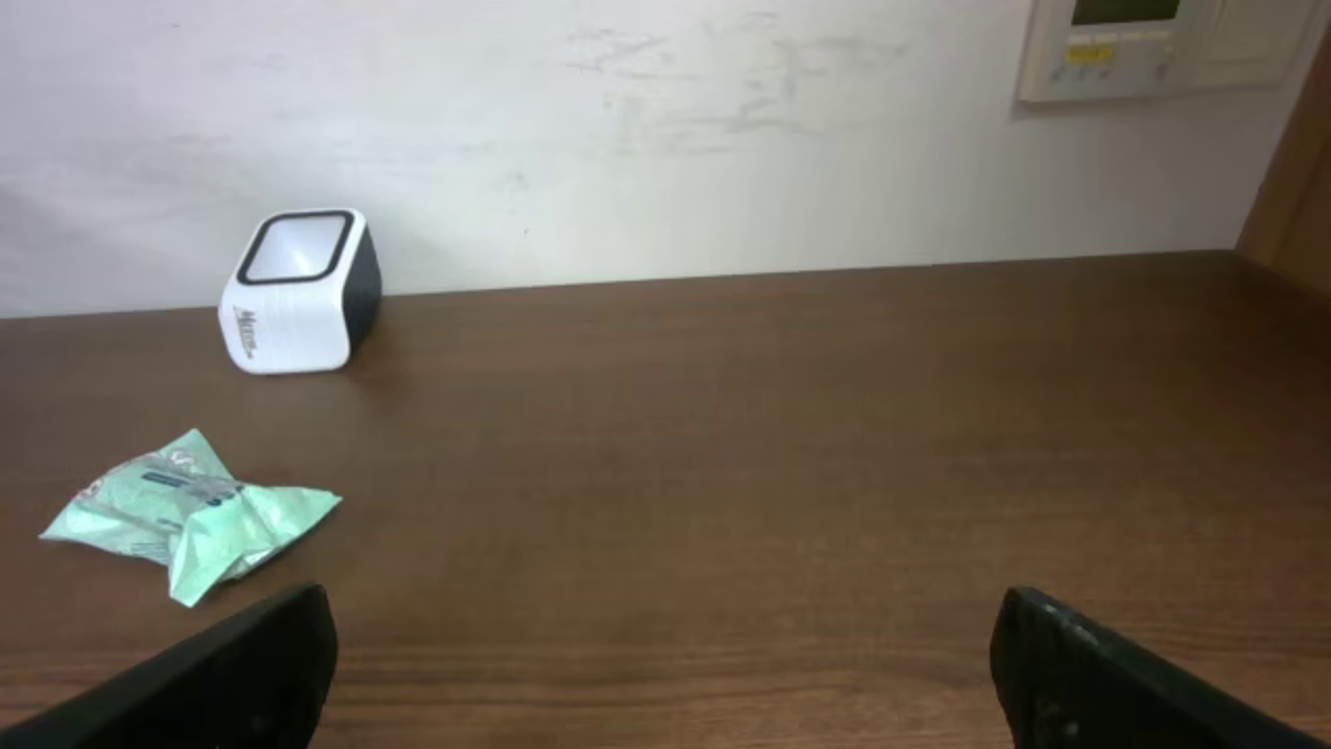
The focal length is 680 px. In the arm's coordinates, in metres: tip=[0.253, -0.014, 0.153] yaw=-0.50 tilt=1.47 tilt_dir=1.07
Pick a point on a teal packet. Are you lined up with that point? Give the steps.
Teal packet: at (169, 512)
Going straight down, the gripper lands: below the picture
Error right in the picture: about -0.246 m
Error up in the picture: about 0.180 m
Picture right, in the arm's axes = (cos(yaw), sin(yaw)) = (cos(-0.50), sin(-0.50)) = (0.878, -0.479)
Picture up, in the arm's axes = (-sin(yaw), cos(yaw)) = (0.479, 0.878)
Move = error right * picture right + error up * picture up = -0.246 * (0.878, -0.479) + 0.180 * (0.479, 0.878) = (-0.130, 0.276) m
Goal = tip + move = (0.253, -0.014) + (-0.130, 0.276) = (0.123, 0.262) m
Distance to move = sqrt((-0.130)^2 + 0.276^2) = 0.305 m
Lined up (within 0.02 m)? 0.305 >= 0.02, so no
